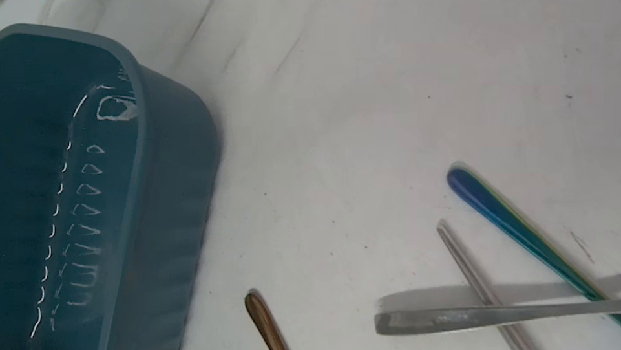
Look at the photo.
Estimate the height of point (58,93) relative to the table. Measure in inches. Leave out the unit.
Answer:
0.9
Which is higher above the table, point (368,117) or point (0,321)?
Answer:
point (0,321)
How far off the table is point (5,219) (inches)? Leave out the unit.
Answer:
1.3
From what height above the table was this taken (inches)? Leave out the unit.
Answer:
8.0
